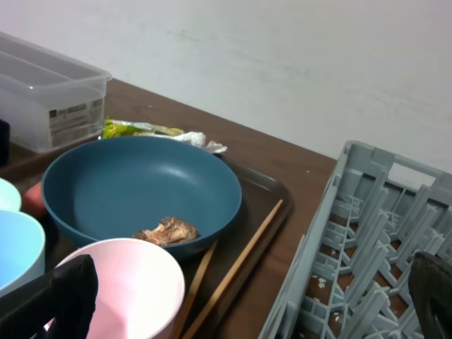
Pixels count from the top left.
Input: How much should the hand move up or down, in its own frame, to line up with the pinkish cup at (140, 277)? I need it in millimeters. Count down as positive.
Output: 67
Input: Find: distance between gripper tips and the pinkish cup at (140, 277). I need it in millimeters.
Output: 119
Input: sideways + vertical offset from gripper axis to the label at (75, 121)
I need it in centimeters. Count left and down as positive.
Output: 25.3, 4.6
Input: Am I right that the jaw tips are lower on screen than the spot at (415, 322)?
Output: no
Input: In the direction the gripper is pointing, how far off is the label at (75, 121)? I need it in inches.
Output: 13.5
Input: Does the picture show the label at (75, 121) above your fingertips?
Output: yes
